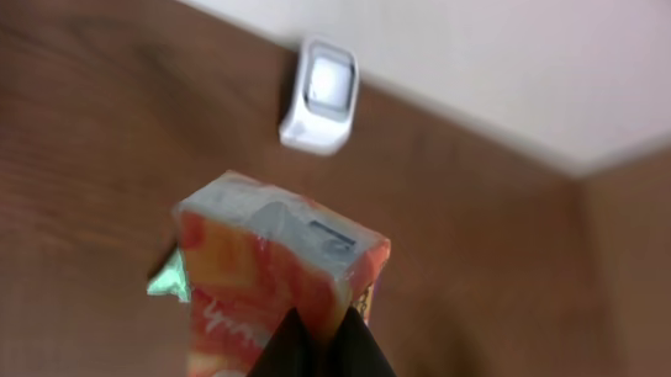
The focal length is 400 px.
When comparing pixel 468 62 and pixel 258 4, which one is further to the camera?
pixel 468 62

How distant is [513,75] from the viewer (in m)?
0.676

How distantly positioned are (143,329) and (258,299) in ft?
1.197

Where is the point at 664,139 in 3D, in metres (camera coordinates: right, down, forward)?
(0.705, -0.104, 0.884)

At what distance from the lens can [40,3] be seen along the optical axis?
1.427ft

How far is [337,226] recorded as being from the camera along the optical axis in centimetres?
9.6

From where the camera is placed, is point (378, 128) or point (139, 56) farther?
point (378, 128)

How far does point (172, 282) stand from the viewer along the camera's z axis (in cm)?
40.9

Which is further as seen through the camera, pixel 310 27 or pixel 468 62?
pixel 468 62

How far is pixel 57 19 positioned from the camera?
0.440m

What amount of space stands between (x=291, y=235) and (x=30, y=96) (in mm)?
450

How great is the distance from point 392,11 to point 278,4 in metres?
0.155

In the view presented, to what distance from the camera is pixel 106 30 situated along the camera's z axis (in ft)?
1.540

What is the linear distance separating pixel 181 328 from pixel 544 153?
86.3 centimetres

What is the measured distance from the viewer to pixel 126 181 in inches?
16.90

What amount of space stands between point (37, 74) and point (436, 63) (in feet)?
1.770

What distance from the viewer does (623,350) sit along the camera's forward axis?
860 mm

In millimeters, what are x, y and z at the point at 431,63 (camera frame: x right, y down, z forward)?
(152, -200, 646)

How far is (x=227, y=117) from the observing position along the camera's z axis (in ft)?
1.723

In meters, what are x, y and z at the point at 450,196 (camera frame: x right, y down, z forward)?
(0.207, 0.015, 0.733)

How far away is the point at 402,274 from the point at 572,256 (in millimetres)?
518

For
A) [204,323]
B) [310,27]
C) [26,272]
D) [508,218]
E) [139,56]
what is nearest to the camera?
[204,323]

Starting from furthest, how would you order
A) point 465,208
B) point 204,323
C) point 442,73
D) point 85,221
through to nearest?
point 465,208, point 442,73, point 85,221, point 204,323
